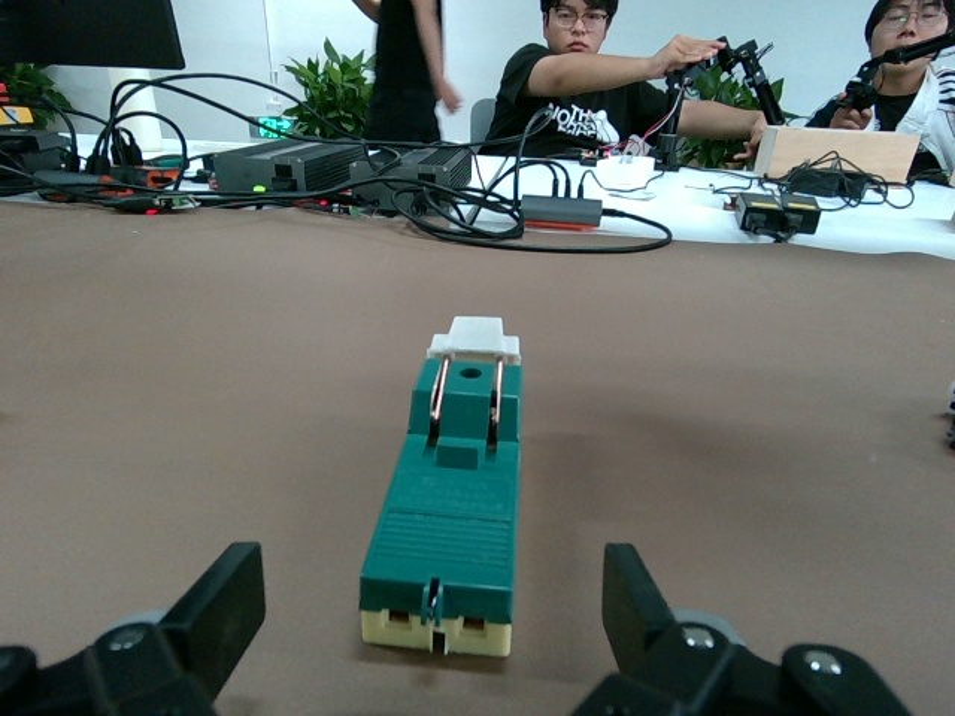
The load switch at 448,507 — how wide is it in reality? (in centimeters) Digits only. 4.2
Depth to the load switch at 448,507, please. (in centimeters) Digits only. 18.4
